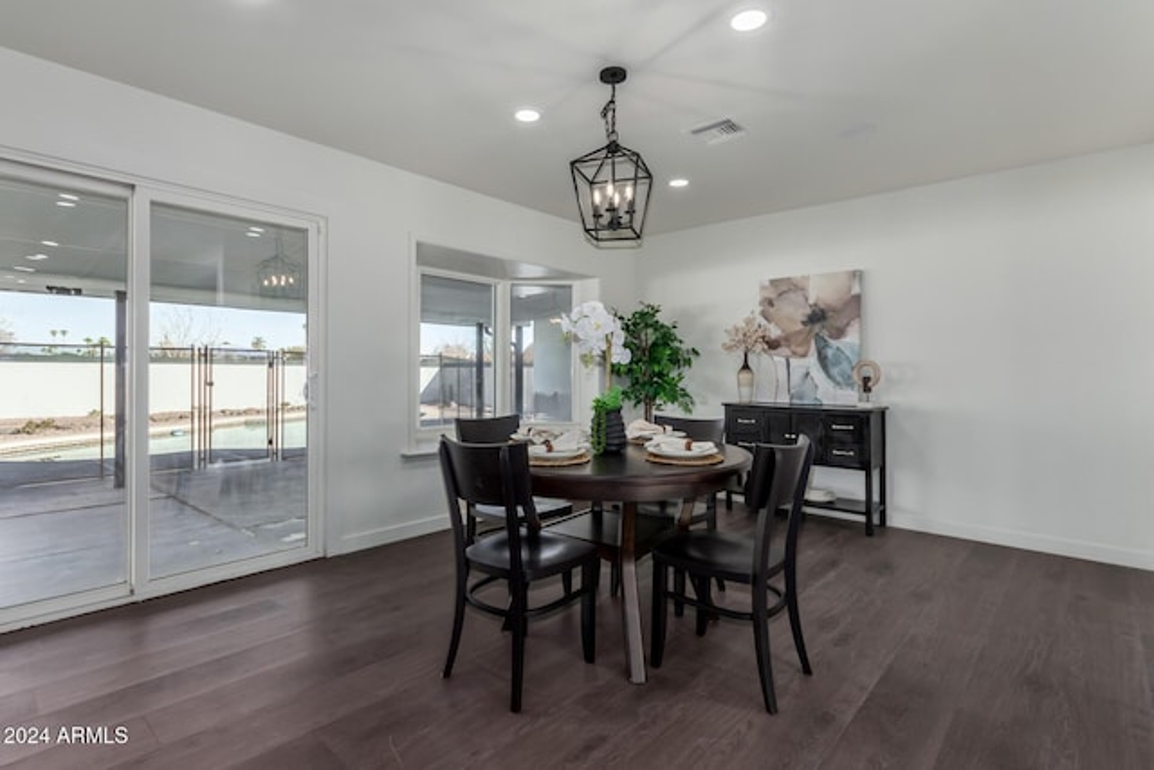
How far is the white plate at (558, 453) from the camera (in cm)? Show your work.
Edges: (528, 452), (589, 450)
Physical size ≈ 24.4 cm
Size in the image = sqrt((589 - 528)^2 + (452 - 450)^2) = 61 px
Focal length ≈ 560 px
Distance = focal length * physical size / size in the image = 560 * 24.4 / 61 = 224.0 cm
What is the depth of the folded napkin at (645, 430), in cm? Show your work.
Edges: (626, 429), (669, 428)
Physical size ≈ 22.2 cm
Size in the image = sqrt((669 - 626)^2 + (429 - 428)^2) = 43 px
Distance = focal length * physical size / size in the image = 560 * 22.2 / 43 = 289.1 cm
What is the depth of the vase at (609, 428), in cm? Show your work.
Edges: (609, 408), (609, 454)
Physical size ≈ 21.1 cm
Size in the image = 454 - 408 = 46 px
Distance = focal length * physical size / size in the image = 560 * 21.1 / 46 = 256.9 cm
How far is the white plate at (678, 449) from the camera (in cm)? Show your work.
Edges: (646, 448), (718, 450)
Physical size ≈ 29.5 cm
Size in the image = sqrt((718 - 646)^2 + (450 - 448)^2) = 72 px
Distance = focal length * physical size / size in the image = 560 * 29.5 / 72 = 229.4 cm
